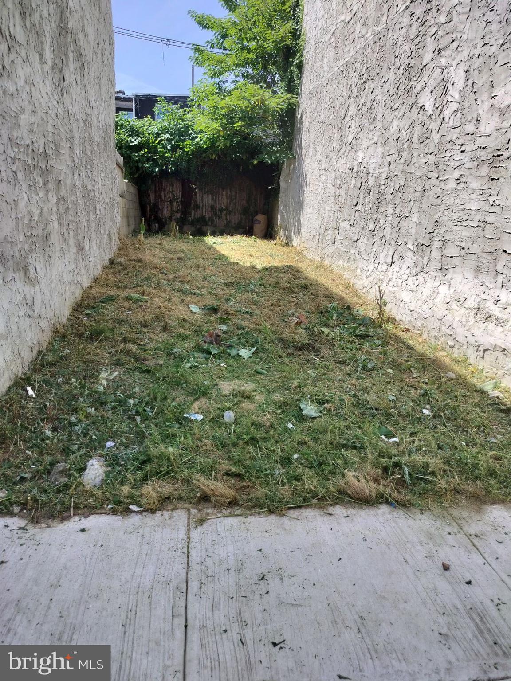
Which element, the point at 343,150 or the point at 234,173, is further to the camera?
the point at 234,173

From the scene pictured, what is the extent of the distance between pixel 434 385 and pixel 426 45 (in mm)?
3320

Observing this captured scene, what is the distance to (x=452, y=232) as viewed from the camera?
3.79m

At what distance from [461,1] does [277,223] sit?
25.2ft

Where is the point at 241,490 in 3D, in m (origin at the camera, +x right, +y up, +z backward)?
(-0.07, -0.74, -2.12)

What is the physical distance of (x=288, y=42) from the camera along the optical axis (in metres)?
9.60

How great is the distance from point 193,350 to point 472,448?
7.33 ft

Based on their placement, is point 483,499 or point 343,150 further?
point 343,150

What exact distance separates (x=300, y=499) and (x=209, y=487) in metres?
0.44

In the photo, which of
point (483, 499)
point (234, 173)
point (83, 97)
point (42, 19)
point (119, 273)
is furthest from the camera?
point (234, 173)

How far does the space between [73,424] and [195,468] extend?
33.1 inches

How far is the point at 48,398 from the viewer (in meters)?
2.71

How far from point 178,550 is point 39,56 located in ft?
12.0

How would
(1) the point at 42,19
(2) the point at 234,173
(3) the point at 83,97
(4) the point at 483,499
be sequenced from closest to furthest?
(4) the point at 483,499 < (1) the point at 42,19 < (3) the point at 83,97 < (2) the point at 234,173

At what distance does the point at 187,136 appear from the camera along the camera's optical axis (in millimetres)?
11398

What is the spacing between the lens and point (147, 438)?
2.42 metres

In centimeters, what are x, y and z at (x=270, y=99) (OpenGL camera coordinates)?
(34, 540, -956)

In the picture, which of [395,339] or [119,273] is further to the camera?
[119,273]

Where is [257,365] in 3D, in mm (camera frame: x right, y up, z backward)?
(16, -202, -3512)

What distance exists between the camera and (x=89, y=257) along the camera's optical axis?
4.97 meters

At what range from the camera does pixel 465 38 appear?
3.58m

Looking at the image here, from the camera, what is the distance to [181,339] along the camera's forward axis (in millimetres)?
3871

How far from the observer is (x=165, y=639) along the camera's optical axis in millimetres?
1403
